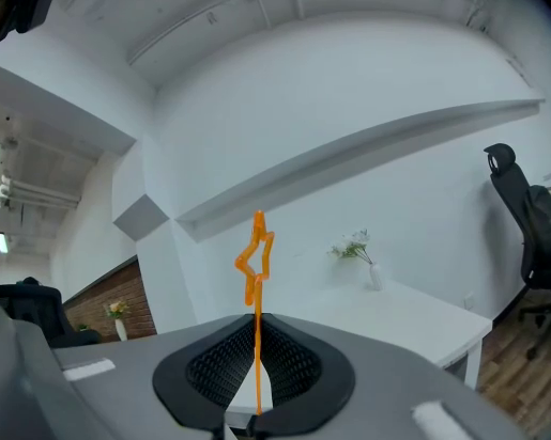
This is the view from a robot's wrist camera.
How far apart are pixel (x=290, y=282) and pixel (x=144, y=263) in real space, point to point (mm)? 946
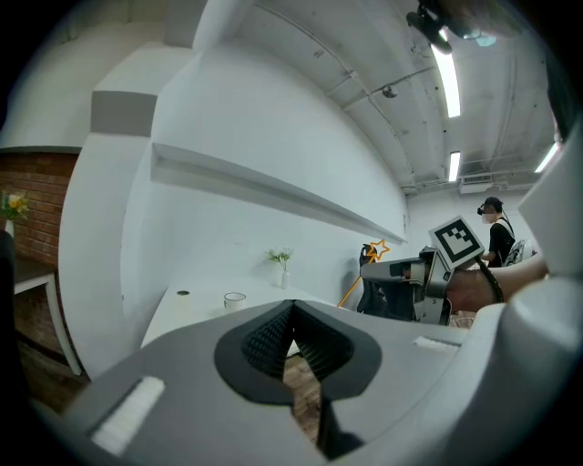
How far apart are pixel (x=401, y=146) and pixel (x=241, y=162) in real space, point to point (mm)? 2976
